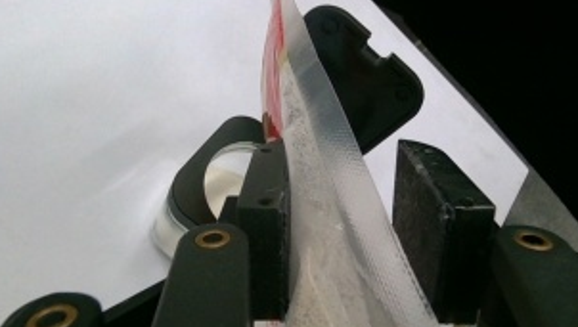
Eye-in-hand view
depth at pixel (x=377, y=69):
20.0 cm
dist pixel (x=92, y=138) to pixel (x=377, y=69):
19.7 cm
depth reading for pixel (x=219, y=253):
7.1 cm
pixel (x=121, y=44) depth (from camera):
32.2 cm
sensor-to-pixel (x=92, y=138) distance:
28.5 cm
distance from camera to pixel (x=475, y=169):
42.5 cm
